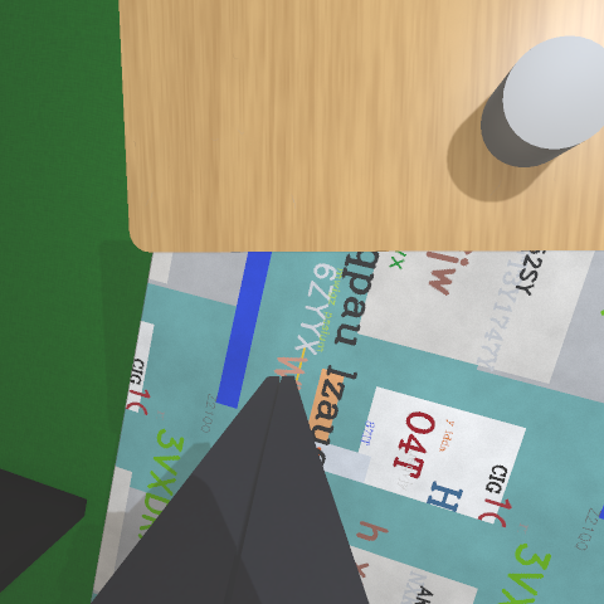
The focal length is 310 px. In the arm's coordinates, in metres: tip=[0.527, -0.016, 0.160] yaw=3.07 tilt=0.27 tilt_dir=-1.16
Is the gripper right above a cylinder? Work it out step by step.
Cylinder: at (550, 101)
Spot straight below the gripper: (312, 335)
Offset right in the picture ≈ 0.124 m
Offset up in the picture ≈ 0.117 m
Picture right, in the arm's axes = (cos(yaw), sin(yaw)) = (cos(3.07), sin(3.07)) = (-0.997, 0.072)
Picture up, in the arm's axes = (-sin(yaw), cos(yaw)) = (-0.072, -0.997)
Move = offset right × picture right + offset up × picture up = 0.124 × (-0.997, 0.072) + 0.117 × (-0.072, -0.997) = (-0.132, -0.108) m
Goal = tip + move = (0.527, -0.016) + (-0.132, -0.108) = (0.395, -0.124) m
Distance to move = √((-0.132)² + (-0.108)²) = 0.171 m
Lined up (within 0.02 m)? 0.171 ≥ 0.02, so no
